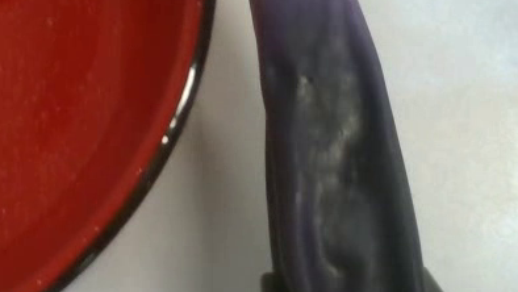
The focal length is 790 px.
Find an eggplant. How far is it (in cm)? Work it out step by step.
Location: (343, 236)
Opposite edges: (268, 161), (399, 143)
Apparent size = √((399 - 268)² + (161 - 143)²) = 132 px
Real size ≈ 2.8 cm
Distance = focal length × real size / apparent size = 790 × 2.8 / 132 = 16.8 cm
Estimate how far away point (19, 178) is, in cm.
24.9
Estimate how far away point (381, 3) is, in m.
0.26
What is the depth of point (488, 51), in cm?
25.4
